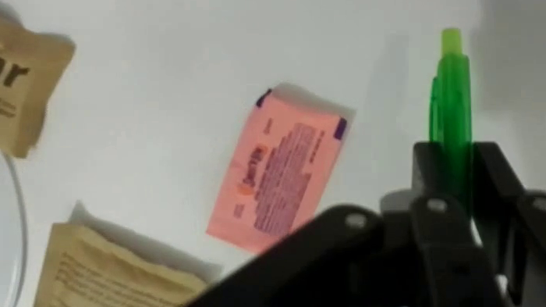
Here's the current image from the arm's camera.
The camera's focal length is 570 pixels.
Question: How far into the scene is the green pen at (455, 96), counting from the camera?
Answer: ~161 mm

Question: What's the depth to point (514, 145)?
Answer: ~195 mm

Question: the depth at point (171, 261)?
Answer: ~231 mm

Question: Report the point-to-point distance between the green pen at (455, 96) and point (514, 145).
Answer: ~49 mm

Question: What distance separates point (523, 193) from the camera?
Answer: ~129 mm

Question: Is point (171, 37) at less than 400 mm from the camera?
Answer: yep

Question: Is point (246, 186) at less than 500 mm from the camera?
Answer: yep

